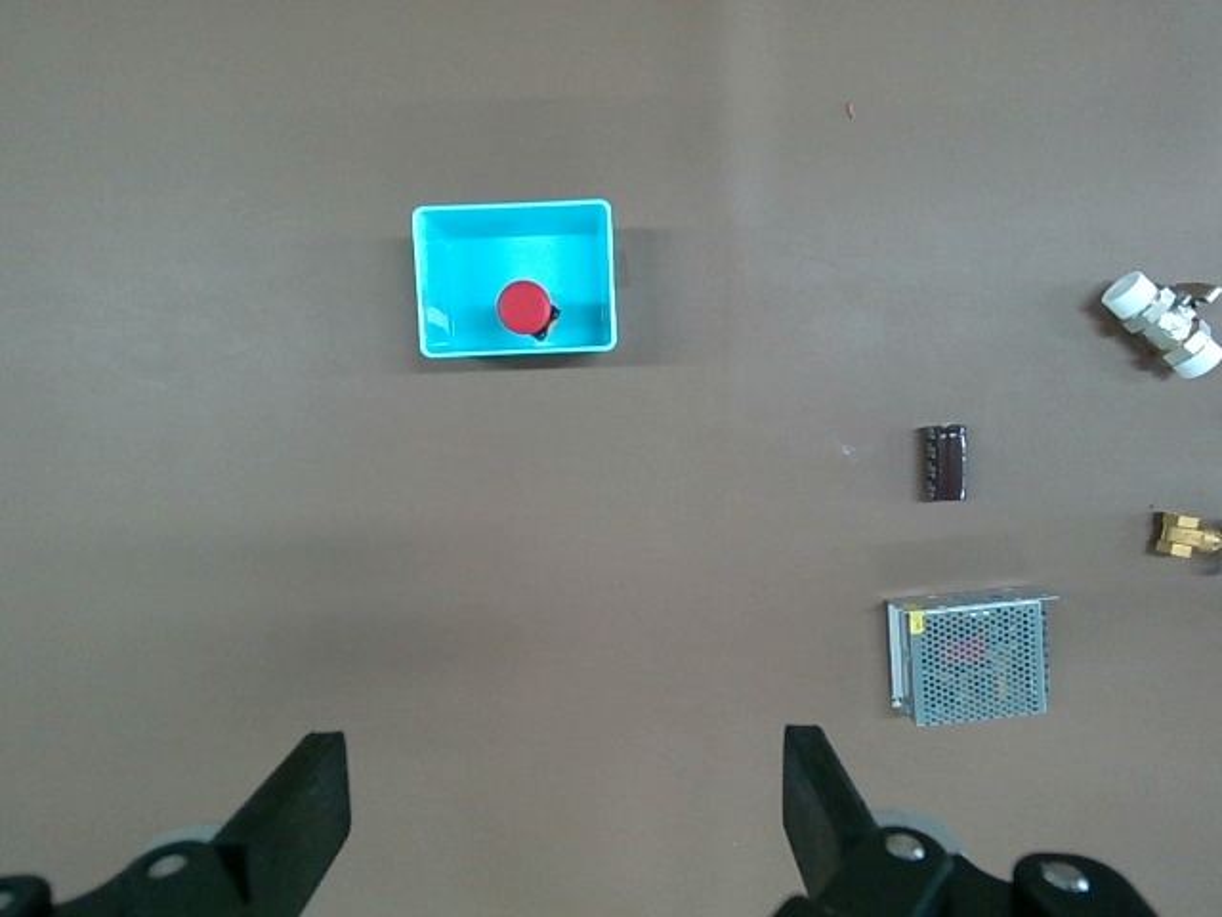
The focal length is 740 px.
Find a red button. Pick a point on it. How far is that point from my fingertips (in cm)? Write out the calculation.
Where the fingertips would meet: at (570, 746), depth ≈ 16.4 cm
Red button: at (524, 306), depth ≈ 53.5 cm
Ahead = object depth - fingertip depth = 53.5 - 16.4 = 37.1 cm
Right of the fingertips ≈ -5.7 cm
Down from the fingertips ≈ -17.8 cm
Distance = √(ahead² + right² + down²) = √(37.1² + (-5.7)² + (-17.8)²) = 41.5 cm
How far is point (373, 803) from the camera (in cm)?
65.1
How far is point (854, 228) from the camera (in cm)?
60.3
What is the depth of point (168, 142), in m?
0.593
